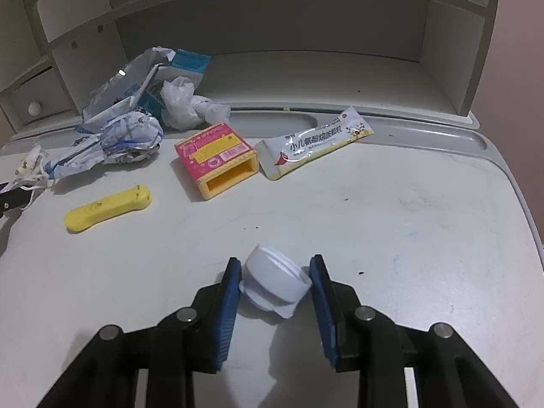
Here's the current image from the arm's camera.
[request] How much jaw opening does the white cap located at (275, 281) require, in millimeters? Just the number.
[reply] 28
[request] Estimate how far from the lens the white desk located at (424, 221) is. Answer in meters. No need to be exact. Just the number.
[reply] 0.14
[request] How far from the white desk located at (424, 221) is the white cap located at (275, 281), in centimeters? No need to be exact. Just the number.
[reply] 10
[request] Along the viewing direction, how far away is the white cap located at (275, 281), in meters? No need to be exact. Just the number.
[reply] 0.10
